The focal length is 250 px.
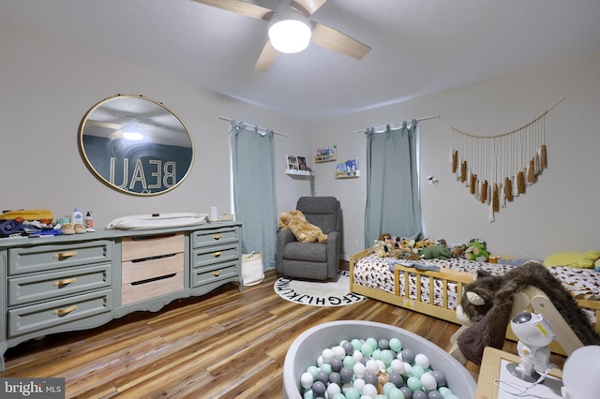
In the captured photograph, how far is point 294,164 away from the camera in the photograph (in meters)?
4.08

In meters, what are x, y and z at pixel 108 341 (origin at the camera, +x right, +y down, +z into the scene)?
(-1.39, 1.03, 1.78)

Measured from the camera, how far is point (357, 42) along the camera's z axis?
5.65 feet

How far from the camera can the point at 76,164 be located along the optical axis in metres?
2.09

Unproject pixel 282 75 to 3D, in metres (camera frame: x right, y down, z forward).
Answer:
(-0.18, -1.31, 2.59)

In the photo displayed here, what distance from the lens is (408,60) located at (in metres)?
2.33

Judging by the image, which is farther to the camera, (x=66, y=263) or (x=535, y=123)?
(x=535, y=123)

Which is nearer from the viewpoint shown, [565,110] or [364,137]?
[565,110]

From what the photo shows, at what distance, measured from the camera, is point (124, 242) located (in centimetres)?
194

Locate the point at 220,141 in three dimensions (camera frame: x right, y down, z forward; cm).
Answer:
(-100, -73, 310)

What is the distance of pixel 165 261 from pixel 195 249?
0.27 meters

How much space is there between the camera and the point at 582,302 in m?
1.60

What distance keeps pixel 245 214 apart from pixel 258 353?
187cm

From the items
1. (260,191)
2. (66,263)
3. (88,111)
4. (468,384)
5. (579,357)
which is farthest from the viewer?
(260,191)

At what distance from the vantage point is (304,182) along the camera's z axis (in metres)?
4.28

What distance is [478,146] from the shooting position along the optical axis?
2828 millimetres

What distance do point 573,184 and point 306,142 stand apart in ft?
10.9

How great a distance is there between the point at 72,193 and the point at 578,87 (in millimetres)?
4640

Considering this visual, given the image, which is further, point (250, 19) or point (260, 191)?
point (260, 191)

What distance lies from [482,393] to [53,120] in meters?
3.13

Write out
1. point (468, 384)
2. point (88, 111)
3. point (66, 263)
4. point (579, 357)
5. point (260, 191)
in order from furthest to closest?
point (260, 191)
point (88, 111)
point (66, 263)
point (468, 384)
point (579, 357)

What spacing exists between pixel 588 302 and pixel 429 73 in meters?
2.28

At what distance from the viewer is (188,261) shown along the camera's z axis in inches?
91.1
